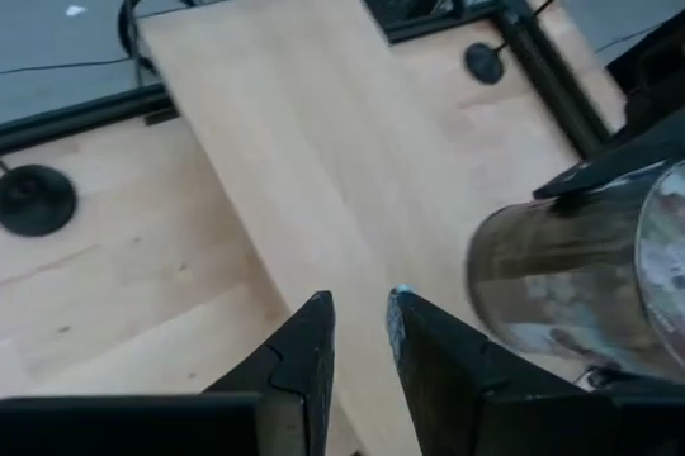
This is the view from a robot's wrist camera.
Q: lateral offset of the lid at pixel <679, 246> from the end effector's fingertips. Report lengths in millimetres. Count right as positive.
+115

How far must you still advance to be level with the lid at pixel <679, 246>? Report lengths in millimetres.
35

